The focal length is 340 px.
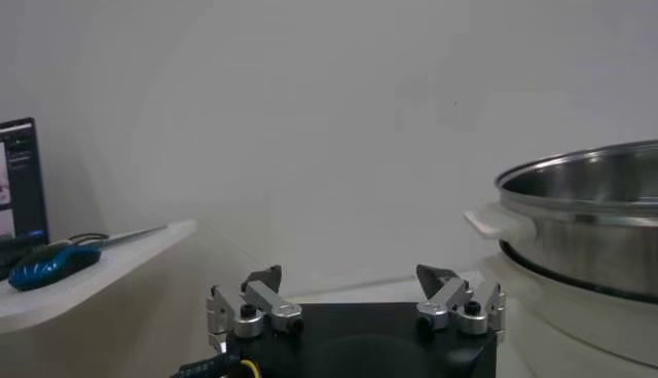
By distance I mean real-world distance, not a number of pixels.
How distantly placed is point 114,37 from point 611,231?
854 millimetres

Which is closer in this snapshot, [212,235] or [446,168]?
[446,168]

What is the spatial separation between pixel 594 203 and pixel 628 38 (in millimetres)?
531

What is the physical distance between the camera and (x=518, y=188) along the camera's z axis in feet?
1.356

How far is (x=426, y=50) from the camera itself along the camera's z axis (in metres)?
0.623

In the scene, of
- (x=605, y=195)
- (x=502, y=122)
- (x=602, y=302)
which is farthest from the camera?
(x=502, y=122)

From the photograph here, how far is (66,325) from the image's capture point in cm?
80.4

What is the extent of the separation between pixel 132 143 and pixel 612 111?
929mm

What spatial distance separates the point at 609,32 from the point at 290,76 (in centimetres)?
56.8

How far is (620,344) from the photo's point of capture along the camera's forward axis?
0.262 meters

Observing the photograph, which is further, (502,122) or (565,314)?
(502,122)

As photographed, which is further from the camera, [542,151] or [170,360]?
[170,360]

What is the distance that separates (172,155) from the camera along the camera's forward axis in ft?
2.320

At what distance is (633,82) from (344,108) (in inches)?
19.88

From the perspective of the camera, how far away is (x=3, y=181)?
0.663 m

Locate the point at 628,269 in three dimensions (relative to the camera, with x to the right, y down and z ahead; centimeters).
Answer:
(21.7, 5.4, 24.4)

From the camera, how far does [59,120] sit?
72.6 centimetres

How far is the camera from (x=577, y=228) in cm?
26.8

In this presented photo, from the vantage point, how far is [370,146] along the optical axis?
660 mm

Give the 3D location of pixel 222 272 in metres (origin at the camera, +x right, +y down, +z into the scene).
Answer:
(-0.232, 0.170, 0.738)

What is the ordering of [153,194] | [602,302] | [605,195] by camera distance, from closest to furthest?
[602,302] < [605,195] < [153,194]

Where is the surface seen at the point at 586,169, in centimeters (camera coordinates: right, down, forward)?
(33.8, -3.2, 44.1)

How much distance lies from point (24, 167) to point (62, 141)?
9.6 centimetres
